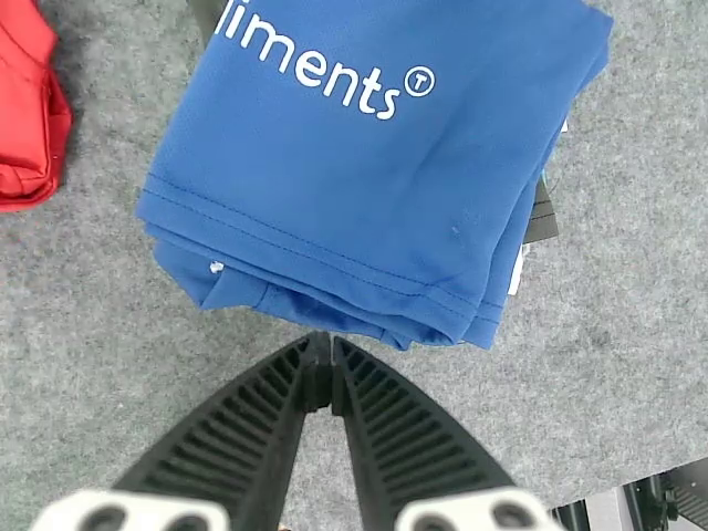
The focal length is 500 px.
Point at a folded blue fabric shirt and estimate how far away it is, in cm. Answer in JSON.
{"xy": [375, 188], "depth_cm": 20.7}
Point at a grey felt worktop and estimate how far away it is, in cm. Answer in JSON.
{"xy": [653, 287], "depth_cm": 32.6}
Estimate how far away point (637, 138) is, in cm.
31.4
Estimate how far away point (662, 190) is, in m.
0.32
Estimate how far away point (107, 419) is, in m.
0.26
